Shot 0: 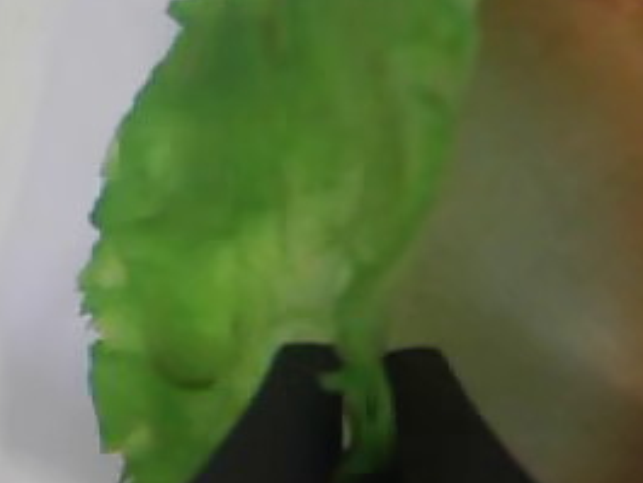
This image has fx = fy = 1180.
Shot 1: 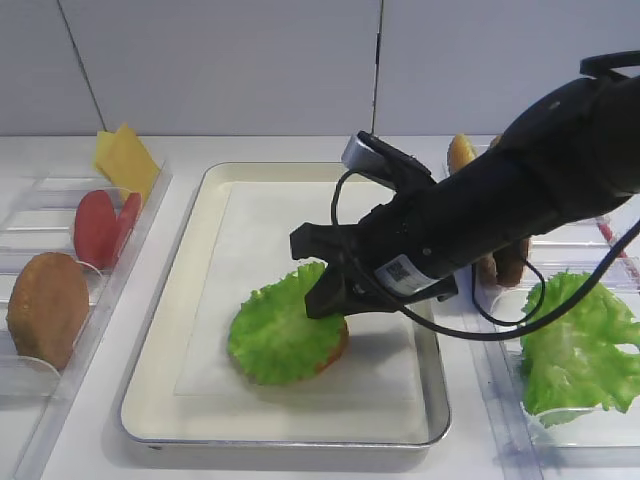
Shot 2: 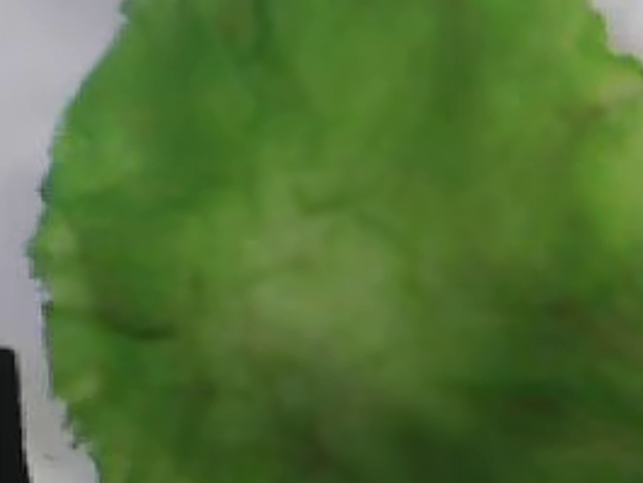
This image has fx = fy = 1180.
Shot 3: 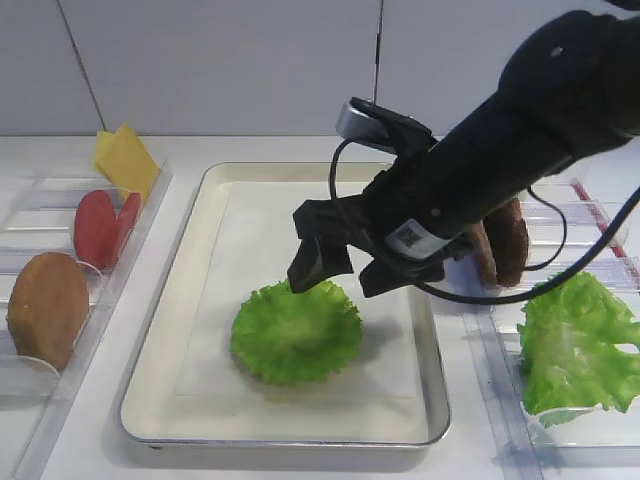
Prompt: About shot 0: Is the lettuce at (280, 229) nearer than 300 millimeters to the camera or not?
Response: Yes.

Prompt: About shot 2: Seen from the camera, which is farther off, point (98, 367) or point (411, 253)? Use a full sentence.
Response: Comparing how far point (98, 367) and point (411, 253) are from the camera, the farther is point (98, 367).

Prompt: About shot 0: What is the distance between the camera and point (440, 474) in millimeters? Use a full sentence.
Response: Seen from the camera, point (440, 474) lies at a depth of 92 millimeters.

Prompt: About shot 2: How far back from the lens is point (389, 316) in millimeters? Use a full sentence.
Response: Measured from the camera, point (389, 316) is 179 millimeters away.

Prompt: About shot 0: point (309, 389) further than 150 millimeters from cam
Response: No.

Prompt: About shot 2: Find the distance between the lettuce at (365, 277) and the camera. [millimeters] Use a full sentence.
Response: The lettuce at (365, 277) is at a depth of 180 millimeters.

